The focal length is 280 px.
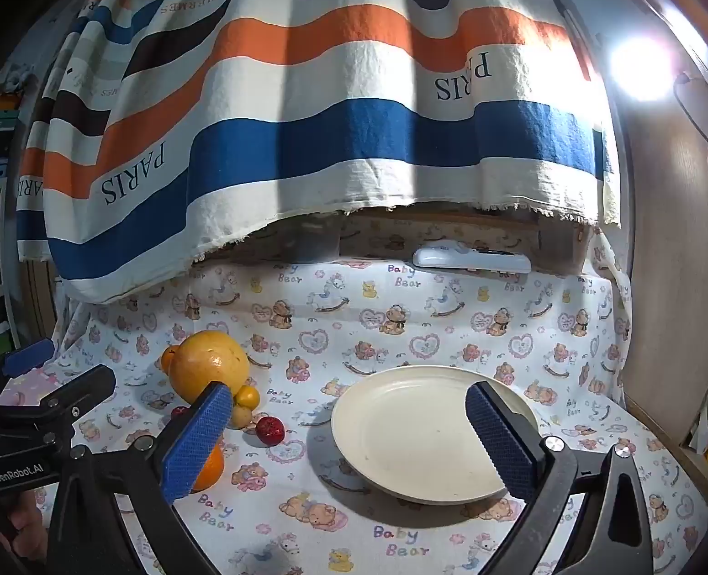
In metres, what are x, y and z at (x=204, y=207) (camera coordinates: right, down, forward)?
(-0.123, -0.068, 0.203)

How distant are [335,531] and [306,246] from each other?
29.0cm

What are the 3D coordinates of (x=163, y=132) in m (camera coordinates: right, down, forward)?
(-0.235, -0.197, 0.250)

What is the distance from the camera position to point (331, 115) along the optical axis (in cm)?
23.6

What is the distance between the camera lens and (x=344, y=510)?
15.6 centimetres

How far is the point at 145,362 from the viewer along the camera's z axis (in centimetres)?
33.7

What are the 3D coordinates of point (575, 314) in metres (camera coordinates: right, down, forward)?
(0.301, 0.032, 0.291)

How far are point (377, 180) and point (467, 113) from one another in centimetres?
17.9

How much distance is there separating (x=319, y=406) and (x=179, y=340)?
0.231 meters

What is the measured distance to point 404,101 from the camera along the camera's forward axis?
24.4 centimetres

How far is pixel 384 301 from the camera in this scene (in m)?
0.313

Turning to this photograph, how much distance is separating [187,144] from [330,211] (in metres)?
0.180

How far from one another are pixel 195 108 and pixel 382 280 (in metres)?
0.295

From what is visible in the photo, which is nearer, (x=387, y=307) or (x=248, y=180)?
(x=248, y=180)

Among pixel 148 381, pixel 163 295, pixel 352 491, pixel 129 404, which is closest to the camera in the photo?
pixel 352 491

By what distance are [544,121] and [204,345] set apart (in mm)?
406

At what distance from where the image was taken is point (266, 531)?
0.130 meters

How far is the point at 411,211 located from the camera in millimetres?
441

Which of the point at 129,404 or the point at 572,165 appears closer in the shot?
the point at 572,165

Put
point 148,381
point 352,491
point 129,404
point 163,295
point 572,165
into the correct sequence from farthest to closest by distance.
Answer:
point 163,295
point 148,381
point 129,404
point 572,165
point 352,491

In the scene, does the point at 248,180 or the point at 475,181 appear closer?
the point at 248,180

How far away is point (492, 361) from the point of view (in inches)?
12.57

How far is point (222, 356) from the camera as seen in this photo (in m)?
0.246
